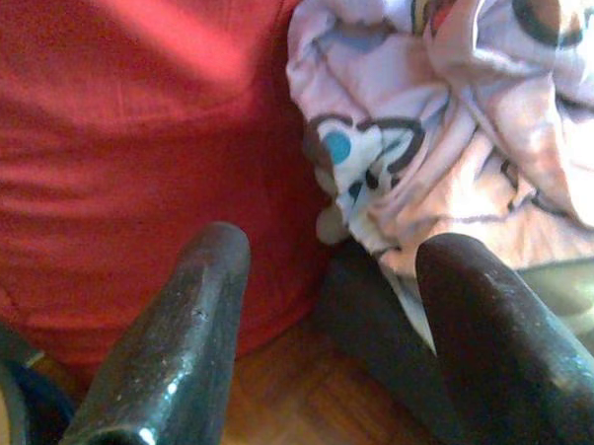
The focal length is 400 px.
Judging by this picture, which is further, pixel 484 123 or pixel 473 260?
pixel 484 123

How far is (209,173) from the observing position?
33.8 cm

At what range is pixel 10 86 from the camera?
19.7 centimetres

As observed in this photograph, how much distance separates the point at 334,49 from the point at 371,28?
0.03 m

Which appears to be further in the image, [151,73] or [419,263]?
[151,73]

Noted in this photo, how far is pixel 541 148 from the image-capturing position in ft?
0.88

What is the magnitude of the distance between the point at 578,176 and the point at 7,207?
379 mm

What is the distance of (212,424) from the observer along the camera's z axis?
0.07 meters

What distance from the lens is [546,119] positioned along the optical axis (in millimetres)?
265

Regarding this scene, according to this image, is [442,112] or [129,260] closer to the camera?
[442,112]

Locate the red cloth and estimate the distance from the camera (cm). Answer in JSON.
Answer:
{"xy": [115, 169], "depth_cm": 27.5}

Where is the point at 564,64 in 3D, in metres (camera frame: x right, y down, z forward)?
(0.175, -0.103, 0.255)

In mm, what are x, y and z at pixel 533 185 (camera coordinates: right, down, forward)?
(167, -26, 276)

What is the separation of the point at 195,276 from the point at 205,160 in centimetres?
26.5

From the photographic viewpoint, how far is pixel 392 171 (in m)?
0.32

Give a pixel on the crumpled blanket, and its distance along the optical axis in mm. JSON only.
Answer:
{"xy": [441, 117], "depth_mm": 304}

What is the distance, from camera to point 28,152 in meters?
0.23

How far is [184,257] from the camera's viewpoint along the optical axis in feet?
0.27

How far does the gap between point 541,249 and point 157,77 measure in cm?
27.8
